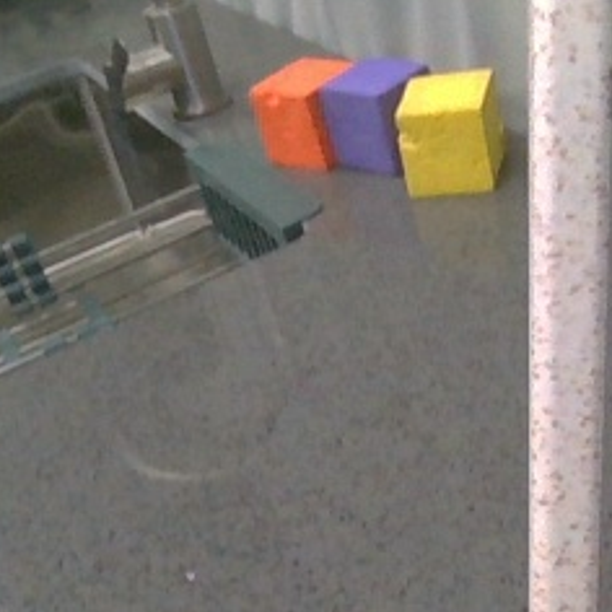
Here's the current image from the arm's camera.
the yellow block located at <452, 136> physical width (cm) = 6.9
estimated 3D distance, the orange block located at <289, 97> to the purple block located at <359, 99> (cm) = 6.3
